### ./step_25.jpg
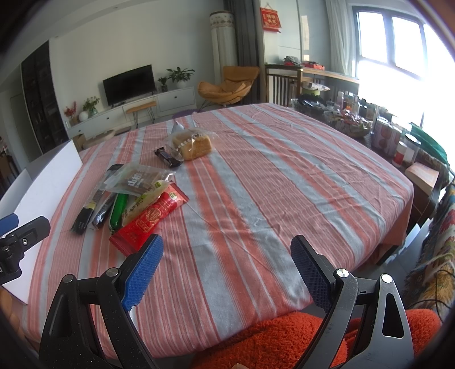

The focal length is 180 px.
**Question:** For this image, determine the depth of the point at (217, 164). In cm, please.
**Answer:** 37.0 centimeters

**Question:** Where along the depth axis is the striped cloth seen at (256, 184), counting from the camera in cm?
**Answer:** 30.8 centimeters

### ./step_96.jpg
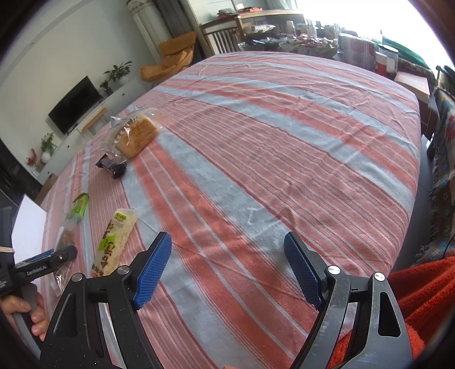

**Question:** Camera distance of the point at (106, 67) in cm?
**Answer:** 172.7 centimeters

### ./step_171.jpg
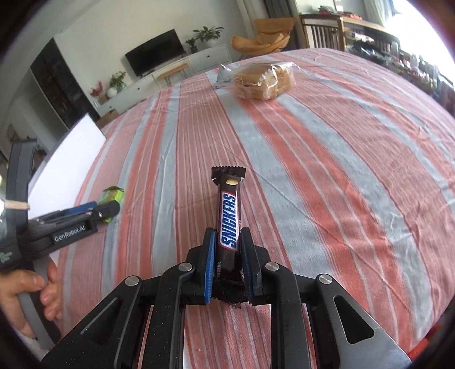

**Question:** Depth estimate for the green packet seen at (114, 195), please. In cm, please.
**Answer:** 19.9 centimeters

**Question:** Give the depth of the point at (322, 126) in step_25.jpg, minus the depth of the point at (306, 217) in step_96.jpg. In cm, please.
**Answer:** 40.3 centimeters

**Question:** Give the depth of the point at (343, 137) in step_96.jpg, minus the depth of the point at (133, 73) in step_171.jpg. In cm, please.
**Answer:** -196.2 centimeters

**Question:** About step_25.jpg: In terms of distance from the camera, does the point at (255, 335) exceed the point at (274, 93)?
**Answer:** Nope

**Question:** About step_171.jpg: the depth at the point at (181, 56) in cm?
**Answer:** 211.3 centimeters

